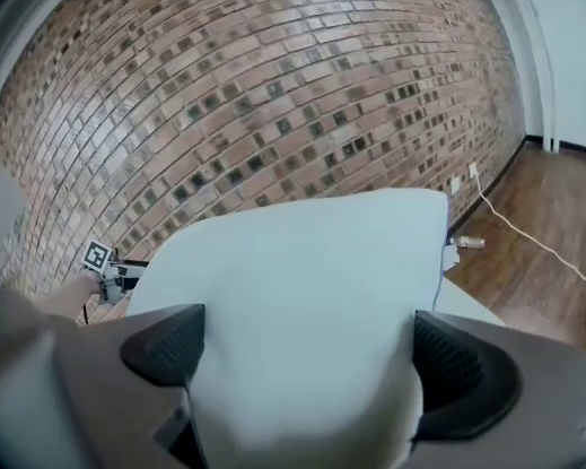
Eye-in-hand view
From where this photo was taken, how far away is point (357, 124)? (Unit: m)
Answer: 0.532
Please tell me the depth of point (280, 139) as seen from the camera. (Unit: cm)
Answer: 51.1
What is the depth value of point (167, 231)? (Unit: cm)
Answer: 55.0
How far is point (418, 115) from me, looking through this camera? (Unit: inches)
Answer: 21.6
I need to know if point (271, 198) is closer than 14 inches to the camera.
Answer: Nope.
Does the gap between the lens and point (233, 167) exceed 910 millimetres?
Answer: Nope.
